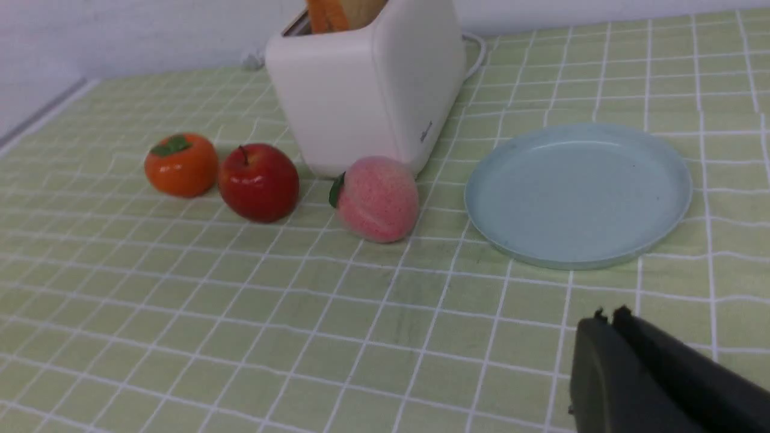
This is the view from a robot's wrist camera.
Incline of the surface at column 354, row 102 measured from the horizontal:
88°
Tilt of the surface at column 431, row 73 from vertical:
2°
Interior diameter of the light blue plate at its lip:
18 cm
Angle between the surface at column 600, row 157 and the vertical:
87°
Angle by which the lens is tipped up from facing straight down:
52°
